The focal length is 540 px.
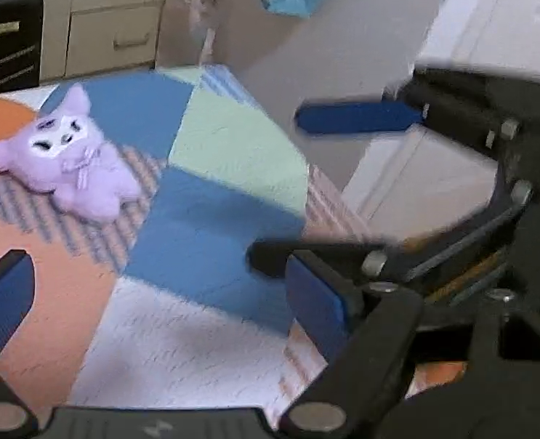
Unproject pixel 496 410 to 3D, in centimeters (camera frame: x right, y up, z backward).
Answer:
(3.1, -2.6, -6.5)

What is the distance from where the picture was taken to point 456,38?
0.850 metres

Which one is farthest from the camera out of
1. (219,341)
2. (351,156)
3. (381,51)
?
(351,156)

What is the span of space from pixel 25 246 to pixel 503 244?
297 millimetres

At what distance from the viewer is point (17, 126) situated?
1.336 ft

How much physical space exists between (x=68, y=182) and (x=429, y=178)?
98.5 centimetres

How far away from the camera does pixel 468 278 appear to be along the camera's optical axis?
158 millimetres

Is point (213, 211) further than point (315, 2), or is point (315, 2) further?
point (315, 2)

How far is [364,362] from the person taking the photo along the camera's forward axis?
0.081 meters

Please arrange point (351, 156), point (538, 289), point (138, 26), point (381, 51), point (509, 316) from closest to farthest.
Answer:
point (509, 316), point (538, 289), point (381, 51), point (351, 156), point (138, 26)

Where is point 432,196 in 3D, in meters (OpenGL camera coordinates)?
(0.400, 0.045, -1.287)

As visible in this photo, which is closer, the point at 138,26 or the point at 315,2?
the point at 315,2

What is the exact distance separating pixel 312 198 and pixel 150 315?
189mm

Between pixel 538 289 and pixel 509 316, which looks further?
pixel 538 289

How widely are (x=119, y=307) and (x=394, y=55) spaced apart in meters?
0.699

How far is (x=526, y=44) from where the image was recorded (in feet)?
3.203

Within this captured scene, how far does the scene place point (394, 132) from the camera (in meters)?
0.238

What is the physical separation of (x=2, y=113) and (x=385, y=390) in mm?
425

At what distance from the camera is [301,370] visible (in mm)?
359

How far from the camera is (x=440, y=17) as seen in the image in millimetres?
790

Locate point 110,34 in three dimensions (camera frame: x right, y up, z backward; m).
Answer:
(-0.382, 0.448, -1.221)

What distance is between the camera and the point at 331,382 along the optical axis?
7.5 centimetres

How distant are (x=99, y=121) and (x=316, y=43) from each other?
2.182 ft
